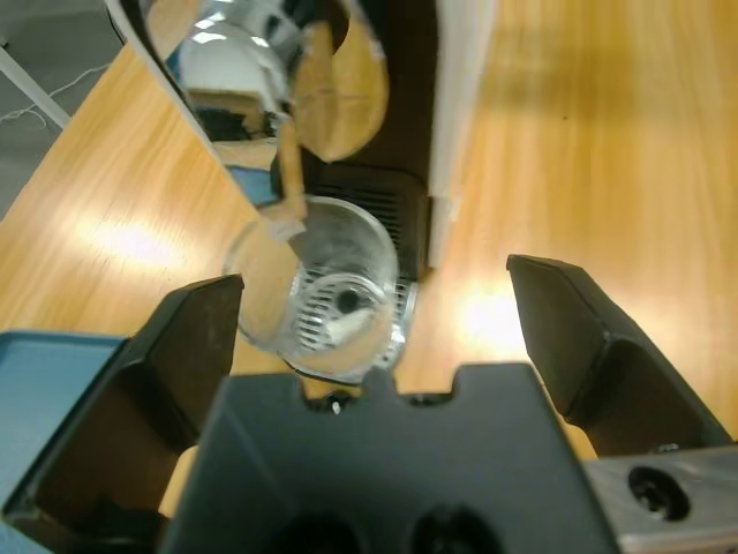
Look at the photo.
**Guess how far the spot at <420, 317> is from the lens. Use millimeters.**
I'd say 240 millimeters.

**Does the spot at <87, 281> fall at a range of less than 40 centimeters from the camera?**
Yes

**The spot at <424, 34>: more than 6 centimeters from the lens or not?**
Yes

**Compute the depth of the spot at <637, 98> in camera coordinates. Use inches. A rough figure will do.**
Maybe 11 inches.

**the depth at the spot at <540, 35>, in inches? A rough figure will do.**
I'd estimate 13 inches.

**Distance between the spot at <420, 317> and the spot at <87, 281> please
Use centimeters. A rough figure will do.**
About 28 centimeters apart.

